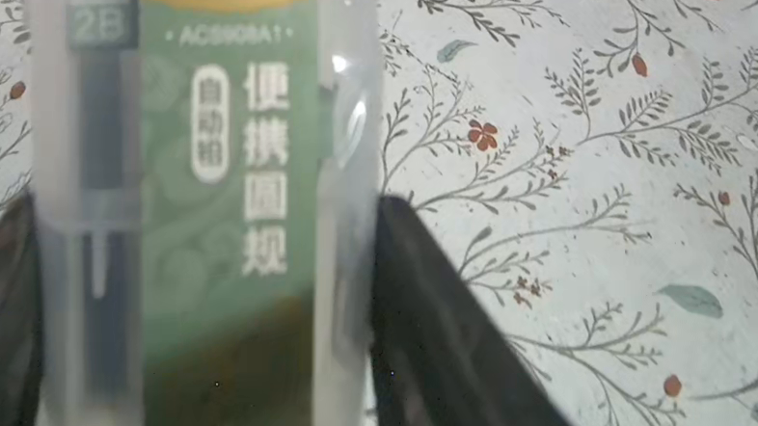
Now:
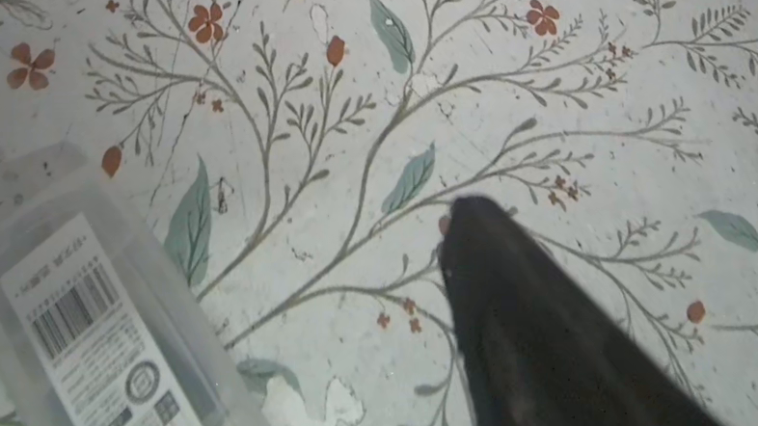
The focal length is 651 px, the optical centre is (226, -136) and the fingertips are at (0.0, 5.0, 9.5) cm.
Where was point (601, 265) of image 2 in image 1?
[573, 355]
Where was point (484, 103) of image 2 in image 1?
[442, 221]
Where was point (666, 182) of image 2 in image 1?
[621, 266]
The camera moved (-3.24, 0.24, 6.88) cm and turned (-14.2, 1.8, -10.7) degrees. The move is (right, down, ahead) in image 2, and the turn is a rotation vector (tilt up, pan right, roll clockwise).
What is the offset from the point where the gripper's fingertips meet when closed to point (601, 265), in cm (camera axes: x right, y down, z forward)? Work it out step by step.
In image 1: (573, 355)
Lens distortion: small
With the camera's turn undone = (573, 355) rotated by (14.2, -1.8, 10.7) degrees = (432, 177)
Parallax in x = 432 - 601 = -169 px
Pixels from centre = 432 - 226 = 206 px
Depth = (focal length * move right - pixels from centre * move ahead) / parallax = (651 * (-3.24) - 206 * 6.88) / (-169) = (-2109.24 - 1417.28) / (-169) = -3526.52 / (-169) = 20.9 cm
Right of the camera: about 12.1 cm
Down from the camera: about 12.1 cm
From the fingertips = (right, down, depth) - fingertips = (12.1, 12.1, 20.9) - (0.0, 5.0, 9.5) = (12.1, 7.1, 11.4) cm
Between the fingers? no
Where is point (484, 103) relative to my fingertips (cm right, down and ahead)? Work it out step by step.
In image 1: (442, 221)
Lens distortion: small
With the camera's turn undone = (442, 221) rotated by (14.2, -1.8, 10.7) degrees = (351, 59)
Parallax in x = 351 - 484 = -133 px
Pixels from centre = 351 - 226 = 125 px
Depth = (focal length * move right - pixels from centre * move ahead) / parallax = (651 * (-3.24) - 125 * 6.88) / (-133) = (-2109.24 - 860) / (-133) = -2969.24 / (-133) = 22.3 cm
Right of the camera: about 8.9 cm
Down from the camera: about 7.7 cm
From the fingertips = (right, down, depth) - fingertips = (8.9, 7.7, 22.3) - (0.0, 5.0, 9.5) = (8.9, 2.7, 12.8) cm
Between the fingers? no
